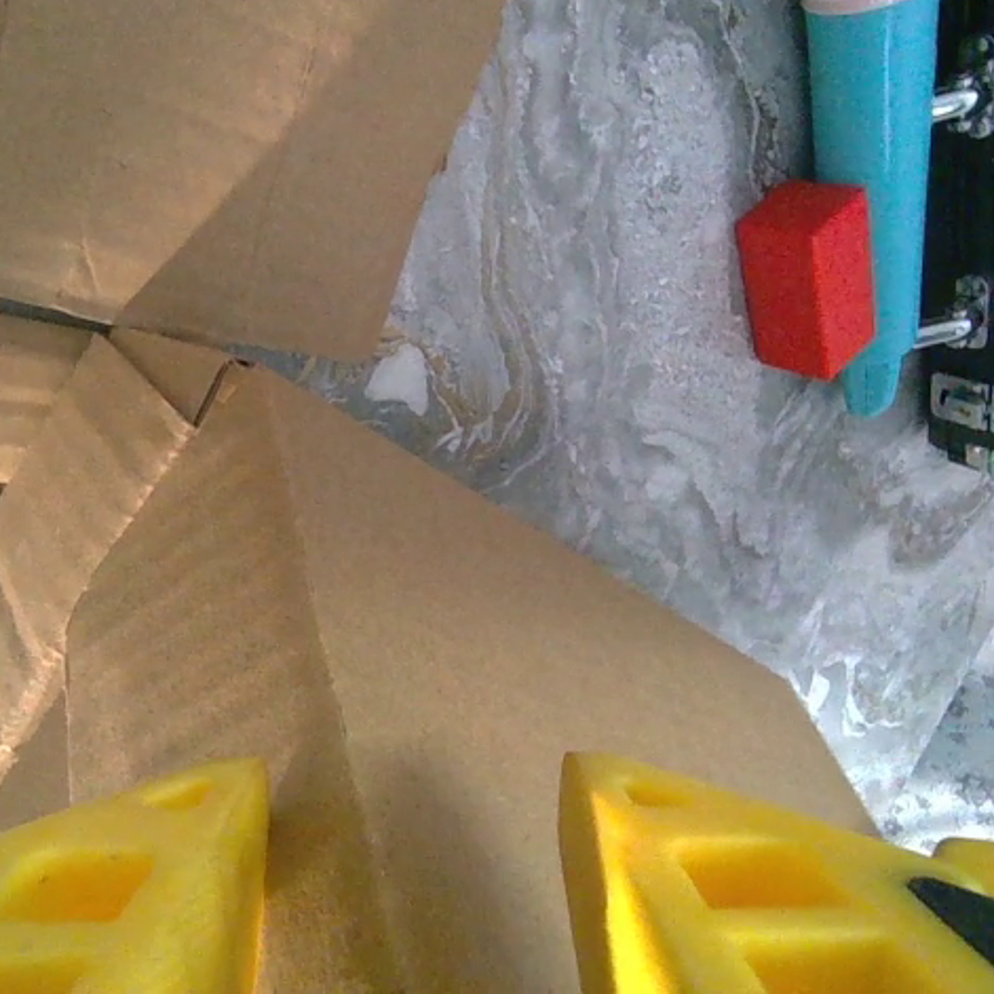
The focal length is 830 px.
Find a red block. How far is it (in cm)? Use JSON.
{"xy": [805, 245], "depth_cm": 26.1}
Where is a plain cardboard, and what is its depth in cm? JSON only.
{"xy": [243, 581], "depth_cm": 12.0}
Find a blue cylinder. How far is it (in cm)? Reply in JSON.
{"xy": [870, 28], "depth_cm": 23.2}
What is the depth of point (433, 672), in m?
0.122
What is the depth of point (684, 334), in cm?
28.5
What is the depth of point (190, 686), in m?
0.116
